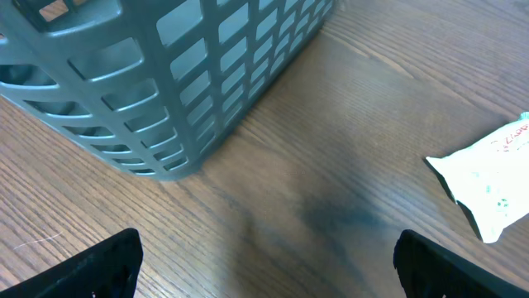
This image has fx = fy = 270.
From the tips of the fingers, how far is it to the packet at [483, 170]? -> approximately 25.5 centimeters
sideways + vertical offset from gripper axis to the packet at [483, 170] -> 20.4 centimeters right and 5.5 centimeters down
